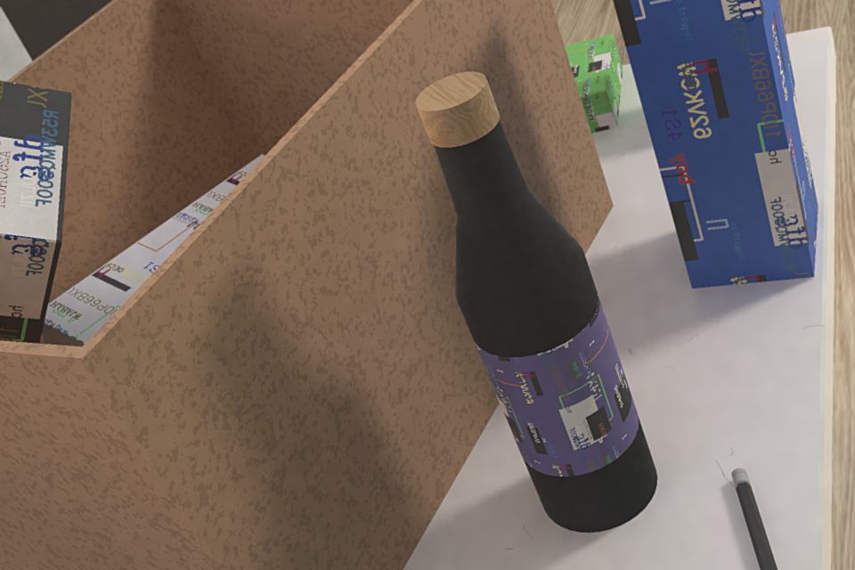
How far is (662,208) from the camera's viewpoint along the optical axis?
761mm

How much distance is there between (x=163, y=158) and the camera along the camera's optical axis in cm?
83.4

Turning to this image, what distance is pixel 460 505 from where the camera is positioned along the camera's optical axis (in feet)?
1.984

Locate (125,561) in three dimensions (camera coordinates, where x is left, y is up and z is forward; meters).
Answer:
(0.136, -0.124, 0.516)

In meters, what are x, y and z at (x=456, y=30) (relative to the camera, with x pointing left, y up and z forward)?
(-0.015, 0.136, 0.613)

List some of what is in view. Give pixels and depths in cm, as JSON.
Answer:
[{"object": "bottle", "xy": [537, 321], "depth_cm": 48.6}]

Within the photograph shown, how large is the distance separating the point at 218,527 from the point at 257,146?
480 mm

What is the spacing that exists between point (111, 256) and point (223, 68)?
0.171 metres

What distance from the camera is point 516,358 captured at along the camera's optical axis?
0.499 m

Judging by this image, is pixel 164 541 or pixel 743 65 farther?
pixel 743 65

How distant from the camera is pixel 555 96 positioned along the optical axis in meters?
0.710

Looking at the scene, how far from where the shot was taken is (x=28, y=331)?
57.7cm

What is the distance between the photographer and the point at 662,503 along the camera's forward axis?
1.830ft

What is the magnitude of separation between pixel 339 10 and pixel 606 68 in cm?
22.3

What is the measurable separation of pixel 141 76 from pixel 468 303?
419mm

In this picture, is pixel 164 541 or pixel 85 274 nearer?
pixel 164 541

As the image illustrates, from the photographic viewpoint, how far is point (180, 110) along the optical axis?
84.7cm

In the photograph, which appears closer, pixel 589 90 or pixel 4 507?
pixel 4 507
